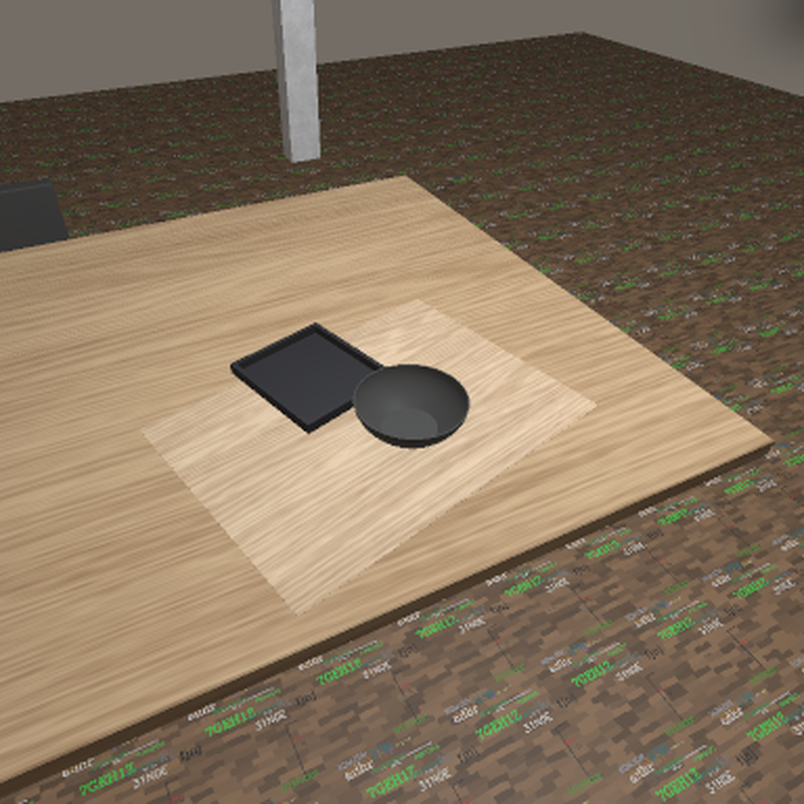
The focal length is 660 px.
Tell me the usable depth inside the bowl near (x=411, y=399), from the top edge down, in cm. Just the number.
5
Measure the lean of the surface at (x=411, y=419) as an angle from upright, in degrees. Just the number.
89
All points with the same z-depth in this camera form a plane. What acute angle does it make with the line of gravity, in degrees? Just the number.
40
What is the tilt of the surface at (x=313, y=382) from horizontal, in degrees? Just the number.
0
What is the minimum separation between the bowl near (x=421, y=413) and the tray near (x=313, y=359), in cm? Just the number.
3
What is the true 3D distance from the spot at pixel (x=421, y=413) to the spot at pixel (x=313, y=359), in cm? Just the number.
21
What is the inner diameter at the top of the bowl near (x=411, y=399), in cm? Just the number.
15
